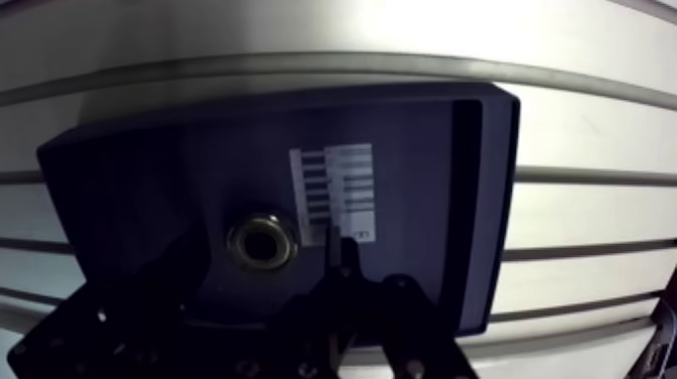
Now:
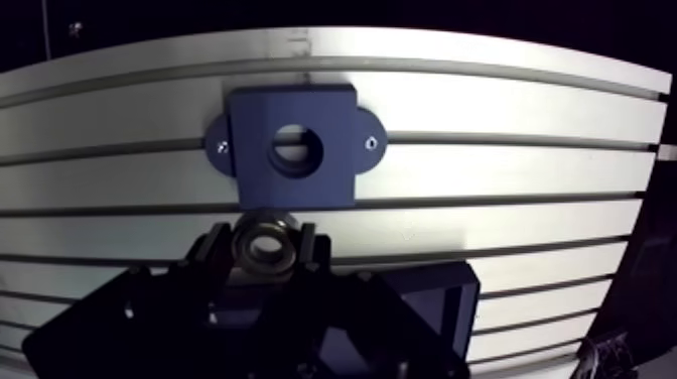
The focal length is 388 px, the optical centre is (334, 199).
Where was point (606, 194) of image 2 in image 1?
out of view
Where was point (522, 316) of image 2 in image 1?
[586, 230]
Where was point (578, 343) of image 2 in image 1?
[654, 300]
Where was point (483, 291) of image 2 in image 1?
[522, 163]
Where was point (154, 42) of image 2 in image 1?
out of view
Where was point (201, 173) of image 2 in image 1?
out of view
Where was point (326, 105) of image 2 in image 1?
out of view
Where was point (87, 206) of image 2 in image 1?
out of view
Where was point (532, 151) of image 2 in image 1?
out of view
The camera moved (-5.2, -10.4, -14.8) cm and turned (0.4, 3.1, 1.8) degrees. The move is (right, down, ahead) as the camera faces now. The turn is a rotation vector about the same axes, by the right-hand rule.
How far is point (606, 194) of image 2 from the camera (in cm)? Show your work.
Same point in image 1: out of view, so can't triangulate
Depth ≈ 29.7 cm
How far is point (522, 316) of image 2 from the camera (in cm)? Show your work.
Same point in image 1: (586, 230)
Lens distortion: too large to triangulate
Depth ≈ 34.9 cm
